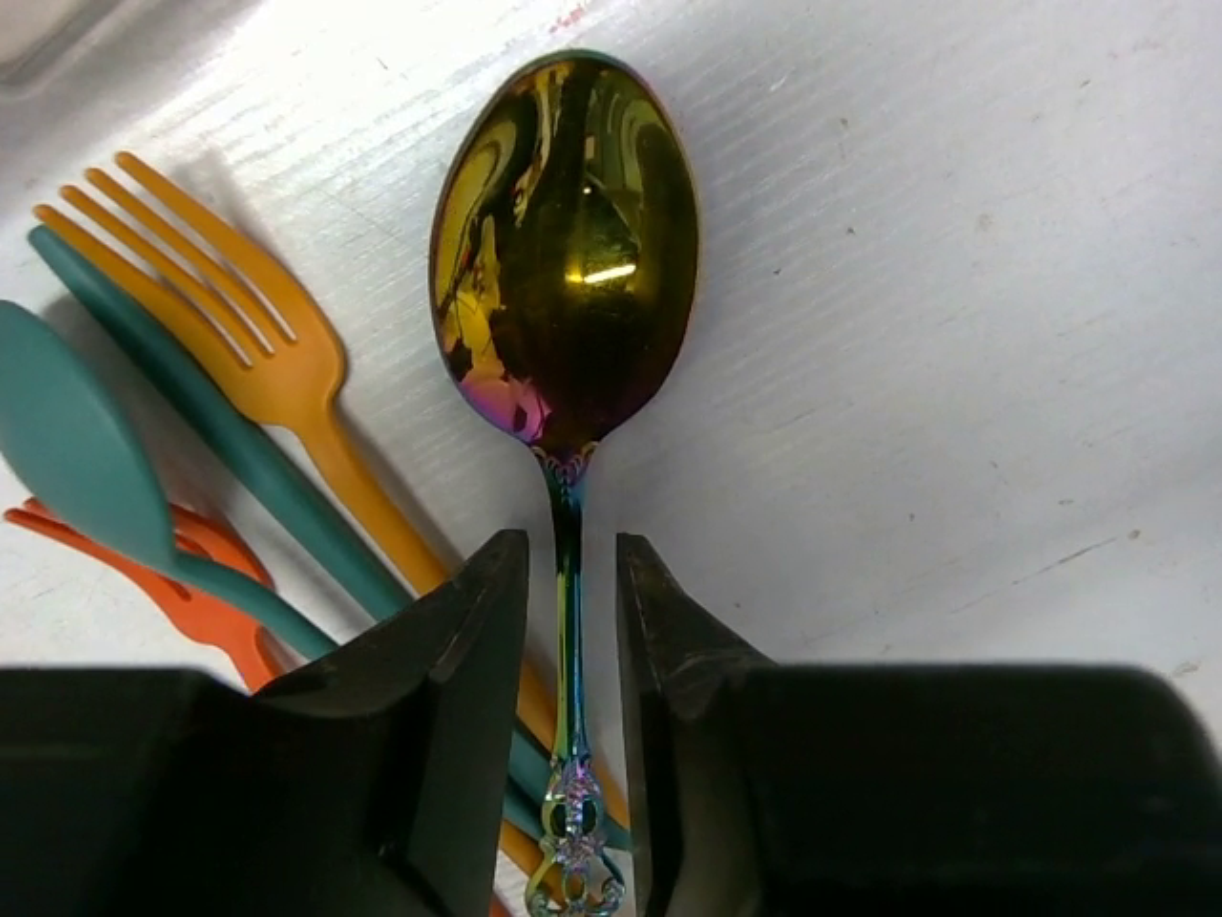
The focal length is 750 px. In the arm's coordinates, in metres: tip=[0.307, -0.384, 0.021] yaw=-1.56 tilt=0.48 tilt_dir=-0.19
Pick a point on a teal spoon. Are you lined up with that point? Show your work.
Teal spoon: at (77, 449)
Where the gripper would land: (569, 550)
Error right in the picture ~ -0.073 m
Error up in the picture ~ 0.035 m
Picture right, in the arm's axes = (cos(yaw), sin(yaw)) = (cos(-1.56), sin(-1.56)) = (0.011, -1.000)
Picture up, in the arm's axes = (-sin(yaw), cos(yaw)) = (1.000, 0.011)
Move = error right * picture right + error up * picture up = -0.073 * (0.011, -1.000) + 0.035 * (1.000, 0.011) = (0.034, 0.073) m
Target = tip + move = (0.307, -0.384) + (0.034, 0.073) = (0.341, -0.311) m
Distance to move = sqrt(0.034**2 + 0.073**2) = 0.081 m
Lined up (within 0.02 m)? 0.081 >= 0.02, so no
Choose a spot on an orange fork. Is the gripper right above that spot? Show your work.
Orange fork: at (268, 354)
Where the gripper would land: (569, 550)
Error right in the picture ~ -0.053 m
Error up in the picture ~ 0.041 m
Picture right, in the arm's axes = (cos(yaw), sin(yaw)) = (cos(-1.56), sin(-1.56)) = (0.011, -1.000)
Picture up, in the arm's axes = (-sin(yaw), cos(yaw)) = (1.000, 0.011)
Move = error right * picture right + error up * picture up = -0.053 * (0.011, -1.000) + 0.041 * (1.000, 0.011) = (0.040, 0.053) m
Target = tip + move = (0.307, -0.384) + (0.040, 0.053) = (0.347, -0.331) m
Distance to move = sqrt(0.040**2 + 0.053**2) = 0.066 m
Lined up (within 0.02 m)? 0.066 >= 0.02, so no
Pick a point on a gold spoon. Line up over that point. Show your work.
Gold spoon: at (568, 249)
Where the gripper would land: (569, 550)
Error right in the picture ~ 0.000 m
Error up in the picture ~ 0.060 m
Picture right, in the arm's axes = (cos(yaw), sin(yaw)) = (cos(-1.56), sin(-1.56)) = (0.011, -1.000)
Picture up, in the arm's axes = (-sin(yaw), cos(yaw)) = (1.000, 0.011)
Move = error right * picture right + error up * picture up = 0.000 * (0.011, -1.000) + 0.060 * (1.000, 0.011) = (0.060, 0.001) m
Target = tip + move = (0.307, -0.384) + (0.060, 0.001) = (0.367, -0.383) m
Distance to move = sqrt(0.060**2 + 0.001**2) = 0.060 m
Lined up before the move (within 0.02 m)? 0.060 >= 0.02, so no
